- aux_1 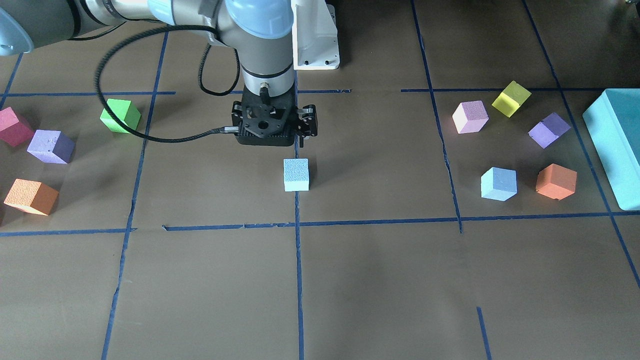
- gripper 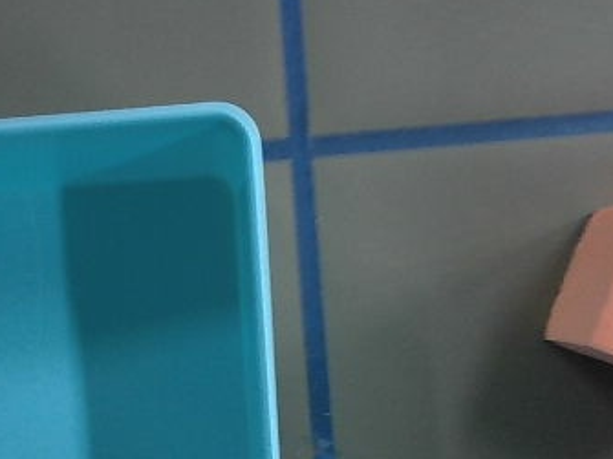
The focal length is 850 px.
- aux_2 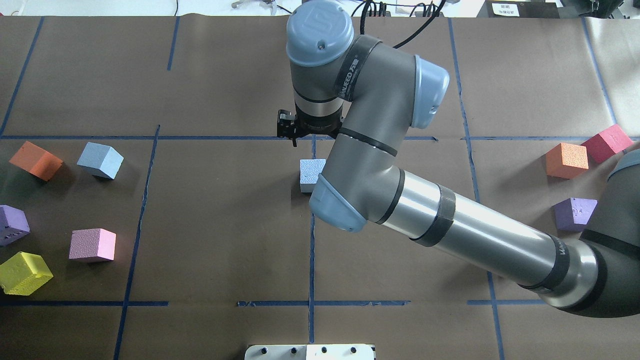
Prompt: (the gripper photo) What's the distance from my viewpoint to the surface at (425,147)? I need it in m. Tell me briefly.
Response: Maybe 0.392m.

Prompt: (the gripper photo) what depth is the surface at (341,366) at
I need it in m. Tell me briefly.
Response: Approximately 0.384m.

